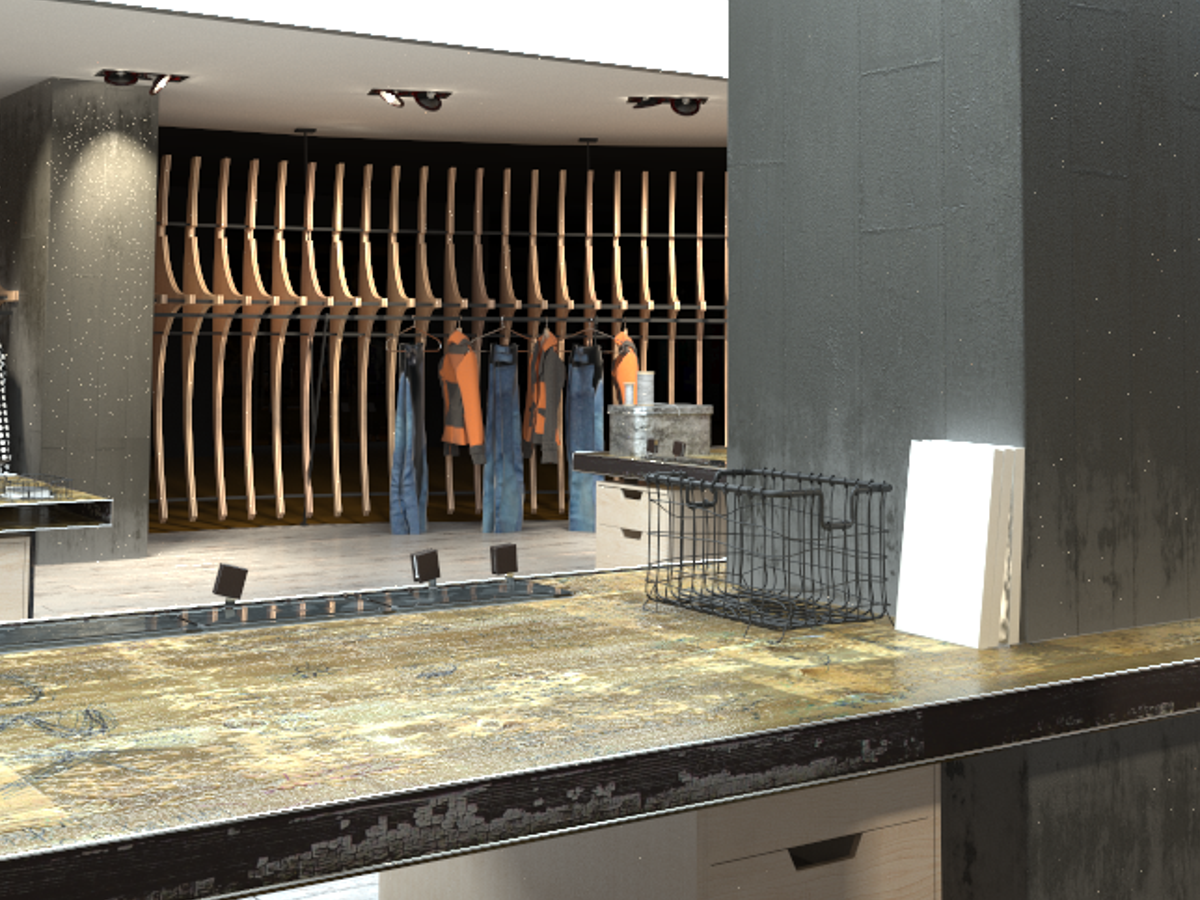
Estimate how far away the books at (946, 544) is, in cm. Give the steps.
Edges: (967, 441), (947, 643)
Actual size ~ 38.4 cm
Size in pixels = sqrt((967 - 947)**2 + (643 - 441)**2) = 203 px
Focal length ~ 1650 px
Distance = focal length * actual size / size in pixels = 1650 * 38.4 / 203 = 312.1 cm
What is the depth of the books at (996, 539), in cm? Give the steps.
Edges: (1015, 453), (976, 646)
Actual size ~ 37.5 cm
Size in pixels = sqrt((1015 - 976)**2 + (646 - 453)**2) = 197 px
Distance = focal length * actual size / size in pixels = 1650 * 37.5 / 197 = 314.1 cm
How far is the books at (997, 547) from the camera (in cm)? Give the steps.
Edges: (1021, 449), (984, 648)
Actual size ~ 38.8 cm
Size in pixels = sqrt((1021 - 984)**2 + (648 - 449)**2) = 202 px
Distance = focal length * actual size / size in pixels = 1650 * 38.8 / 202 = 316.9 cm
